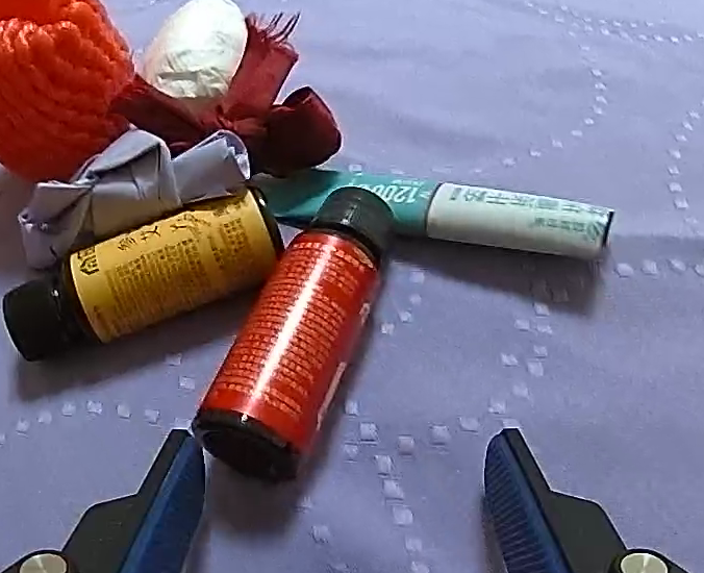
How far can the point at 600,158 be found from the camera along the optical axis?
0.186 m

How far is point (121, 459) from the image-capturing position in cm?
13.5

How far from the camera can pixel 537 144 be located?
0.629ft

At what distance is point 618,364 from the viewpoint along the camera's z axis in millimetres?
140

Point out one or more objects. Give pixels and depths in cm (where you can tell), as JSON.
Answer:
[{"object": "white wad", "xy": [195, 47], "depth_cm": 18.1}, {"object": "orange foam net", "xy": [23, 83]}, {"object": "yellow-label bottle", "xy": [169, 271], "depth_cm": 14.7}, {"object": "red bottle", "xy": [304, 323], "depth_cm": 13.3}]

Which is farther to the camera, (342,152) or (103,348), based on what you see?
(342,152)

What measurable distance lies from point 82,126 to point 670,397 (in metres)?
0.175

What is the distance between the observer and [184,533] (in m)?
0.103

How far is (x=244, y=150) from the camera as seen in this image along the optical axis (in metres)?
0.158

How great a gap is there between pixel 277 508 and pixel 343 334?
0.130ft

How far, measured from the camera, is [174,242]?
14.7cm

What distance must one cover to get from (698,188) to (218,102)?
0.145 meters

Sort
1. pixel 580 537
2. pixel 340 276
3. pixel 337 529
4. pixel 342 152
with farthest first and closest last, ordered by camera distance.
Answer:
pixel 342 152 → pixel 340 276 → pixel 337 529 → pixel 580 537

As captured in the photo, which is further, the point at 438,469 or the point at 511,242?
the point at 511,242

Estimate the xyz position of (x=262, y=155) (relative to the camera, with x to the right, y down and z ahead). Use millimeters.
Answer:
(-25, -36, 174)

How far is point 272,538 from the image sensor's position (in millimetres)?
122

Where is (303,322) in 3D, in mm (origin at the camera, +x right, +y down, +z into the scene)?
(-10, 7, 133)

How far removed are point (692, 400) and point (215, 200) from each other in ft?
0.404
